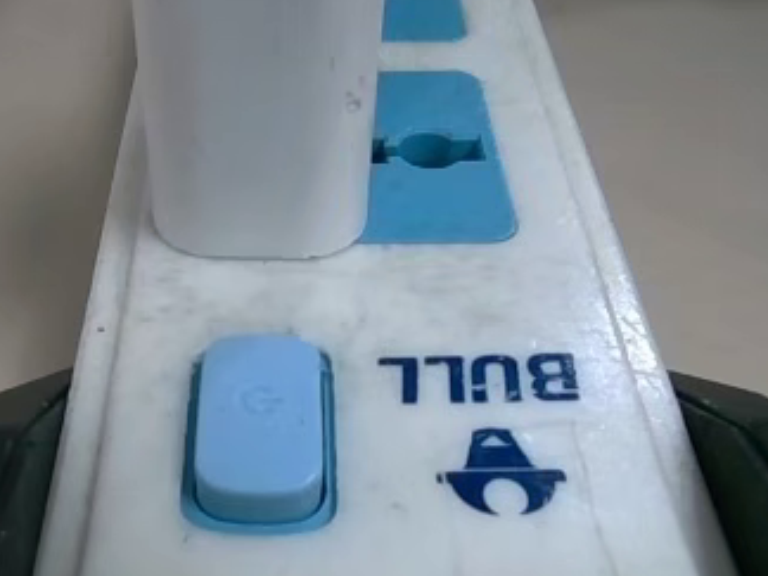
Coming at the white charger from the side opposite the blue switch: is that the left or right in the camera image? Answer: right
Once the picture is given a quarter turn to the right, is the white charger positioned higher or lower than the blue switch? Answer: lower
